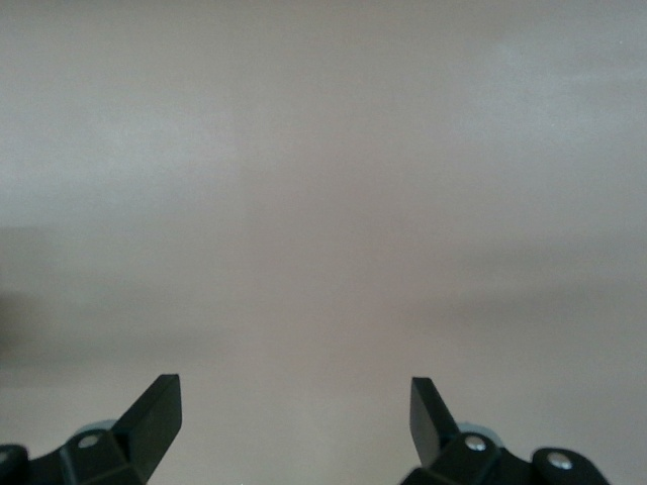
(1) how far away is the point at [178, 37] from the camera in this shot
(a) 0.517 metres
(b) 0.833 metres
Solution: a
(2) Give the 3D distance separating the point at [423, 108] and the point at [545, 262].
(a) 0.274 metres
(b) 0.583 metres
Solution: a
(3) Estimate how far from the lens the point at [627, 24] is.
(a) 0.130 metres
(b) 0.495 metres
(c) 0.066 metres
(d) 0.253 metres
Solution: b
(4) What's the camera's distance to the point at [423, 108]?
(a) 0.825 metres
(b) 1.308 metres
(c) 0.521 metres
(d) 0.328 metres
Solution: c
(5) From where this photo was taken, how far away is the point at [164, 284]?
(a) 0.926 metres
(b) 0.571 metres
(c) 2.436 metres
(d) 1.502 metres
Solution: b
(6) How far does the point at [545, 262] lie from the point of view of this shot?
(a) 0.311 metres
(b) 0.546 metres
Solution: b
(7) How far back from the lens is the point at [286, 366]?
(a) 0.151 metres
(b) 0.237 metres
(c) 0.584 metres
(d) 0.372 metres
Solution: c
